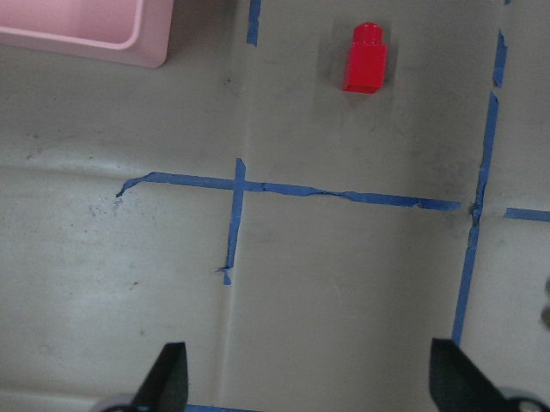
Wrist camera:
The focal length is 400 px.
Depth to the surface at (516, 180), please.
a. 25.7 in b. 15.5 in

b

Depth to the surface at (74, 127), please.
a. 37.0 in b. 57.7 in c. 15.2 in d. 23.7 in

c

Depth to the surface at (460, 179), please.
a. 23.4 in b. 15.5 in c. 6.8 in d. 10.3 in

b

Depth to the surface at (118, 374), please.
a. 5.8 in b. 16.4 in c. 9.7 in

b

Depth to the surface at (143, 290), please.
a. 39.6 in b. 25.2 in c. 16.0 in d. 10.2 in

c

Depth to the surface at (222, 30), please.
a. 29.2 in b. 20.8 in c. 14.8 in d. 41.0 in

c

